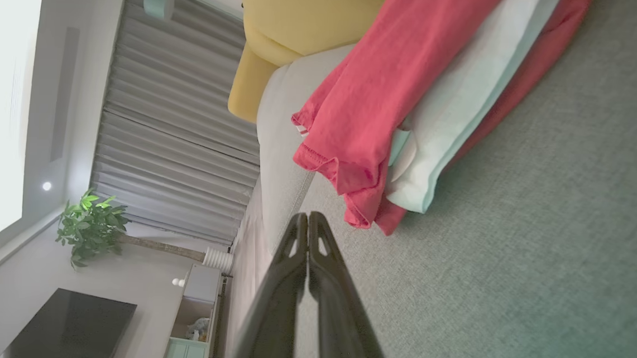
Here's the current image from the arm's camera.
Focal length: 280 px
Of point <206, 178> and point <254, 43>, the lower depth value goes to point <254, 43>.
Point <608, 302> is at a depth of 92 mm.
The image puts point <524, 119> at a depth of 143 mm.
In this image, the depth of point <595, 20> is roughly 127 mm.
In this photo, of point <522, 116> and point <57, 141>, the one closer to the camera is point <522, 116>.
Straight-line distance, point <608, 302> to point <524, 119>: 89 mm.
